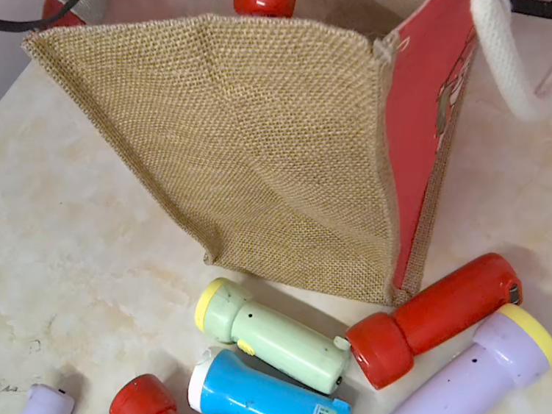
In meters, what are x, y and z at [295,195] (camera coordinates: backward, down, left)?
(-0.303, -0.005, -0.011)

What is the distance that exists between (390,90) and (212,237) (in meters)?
0.235

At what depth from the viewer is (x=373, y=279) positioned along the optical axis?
38.2cm

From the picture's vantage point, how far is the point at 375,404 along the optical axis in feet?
1.156

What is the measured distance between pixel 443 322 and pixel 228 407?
16.2 cm

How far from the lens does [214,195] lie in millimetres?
340

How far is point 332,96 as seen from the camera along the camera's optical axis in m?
0.232

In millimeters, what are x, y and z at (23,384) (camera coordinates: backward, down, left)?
(-443, 156, 238)

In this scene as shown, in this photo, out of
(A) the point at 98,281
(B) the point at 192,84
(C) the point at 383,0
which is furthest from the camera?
(A) the point at 98,281

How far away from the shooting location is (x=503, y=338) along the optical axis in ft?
1.024

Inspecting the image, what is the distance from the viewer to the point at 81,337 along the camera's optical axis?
0.450 meters

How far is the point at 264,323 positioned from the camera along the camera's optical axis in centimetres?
36.8

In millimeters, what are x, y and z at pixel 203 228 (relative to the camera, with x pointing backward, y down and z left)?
(-401, 18, 60)

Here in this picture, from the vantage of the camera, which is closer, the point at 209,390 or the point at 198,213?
the point at 209,390

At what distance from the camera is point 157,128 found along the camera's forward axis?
0.974 ft

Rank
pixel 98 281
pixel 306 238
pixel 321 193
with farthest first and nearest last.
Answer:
pixel 98 281
pixel 306 238
pixel 321 193

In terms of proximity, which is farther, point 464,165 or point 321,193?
point 464,165

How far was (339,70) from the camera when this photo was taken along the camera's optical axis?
0.217 metres

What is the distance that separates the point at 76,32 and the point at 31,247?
341 mm

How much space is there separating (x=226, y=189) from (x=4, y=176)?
15.41 inches

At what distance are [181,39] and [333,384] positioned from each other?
0.762ft

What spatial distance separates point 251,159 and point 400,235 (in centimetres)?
10.2

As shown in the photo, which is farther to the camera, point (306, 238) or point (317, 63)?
point (306, 238)
